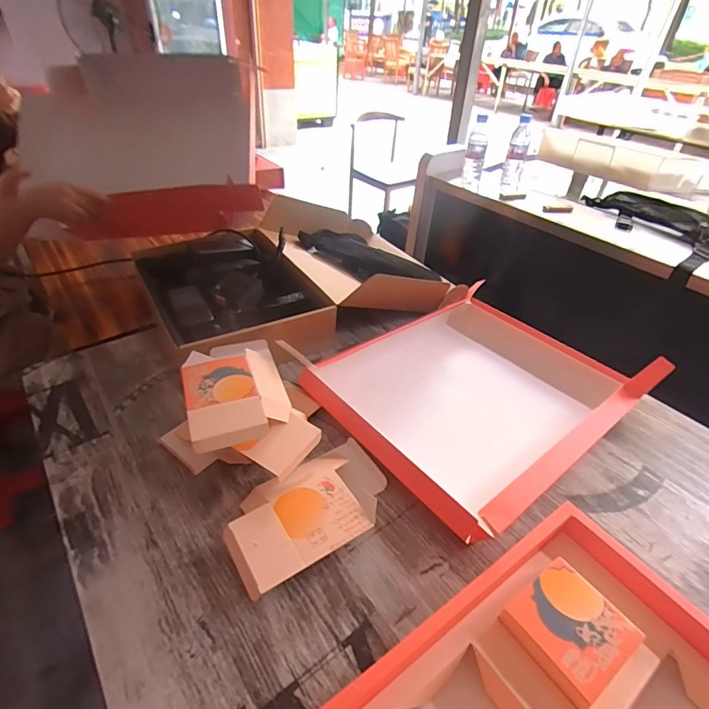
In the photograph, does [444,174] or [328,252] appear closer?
[328,252]

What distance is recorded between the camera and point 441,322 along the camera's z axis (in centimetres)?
83.0

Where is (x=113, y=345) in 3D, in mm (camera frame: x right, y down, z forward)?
(-416, -15, 749)

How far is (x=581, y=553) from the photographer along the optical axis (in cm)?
44.4

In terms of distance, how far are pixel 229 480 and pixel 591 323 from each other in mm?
1182

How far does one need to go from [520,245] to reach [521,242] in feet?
0.050

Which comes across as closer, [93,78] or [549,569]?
[549,569]

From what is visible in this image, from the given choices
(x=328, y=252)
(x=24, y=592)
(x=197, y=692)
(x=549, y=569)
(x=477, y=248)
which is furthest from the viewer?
(x=477, y=248)

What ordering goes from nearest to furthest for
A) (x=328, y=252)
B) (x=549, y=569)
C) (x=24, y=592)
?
(x=549, y=569) < (x=328, y=252) < (x=24, y=592)

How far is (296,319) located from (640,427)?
1.795 ft

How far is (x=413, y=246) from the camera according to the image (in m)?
1.493

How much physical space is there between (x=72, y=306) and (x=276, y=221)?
1.477 ft

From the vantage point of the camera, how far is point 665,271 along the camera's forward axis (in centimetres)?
91.1

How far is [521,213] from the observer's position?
1178 millimetres

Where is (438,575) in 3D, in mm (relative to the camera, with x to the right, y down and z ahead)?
(89, 235, 462)

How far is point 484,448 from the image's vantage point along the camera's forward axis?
61.5 cm

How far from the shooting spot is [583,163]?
1340mm

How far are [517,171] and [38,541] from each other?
1.708 metres

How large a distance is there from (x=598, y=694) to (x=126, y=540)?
46.6 centimetres

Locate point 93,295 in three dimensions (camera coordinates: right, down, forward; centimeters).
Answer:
(-52.9, -12.0, 88.1)

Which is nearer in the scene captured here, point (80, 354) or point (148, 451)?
point (148, 451)

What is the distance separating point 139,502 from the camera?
509mm

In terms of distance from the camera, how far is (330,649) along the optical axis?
0.402 metres
